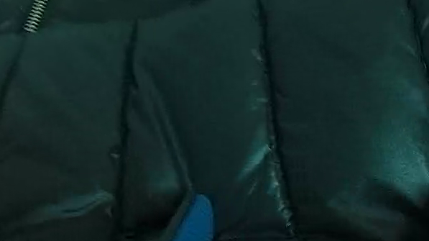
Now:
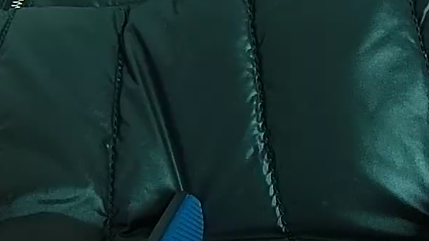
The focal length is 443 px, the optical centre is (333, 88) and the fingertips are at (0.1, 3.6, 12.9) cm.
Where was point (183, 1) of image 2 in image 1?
[192, 18]
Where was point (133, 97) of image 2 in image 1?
[141, 109]
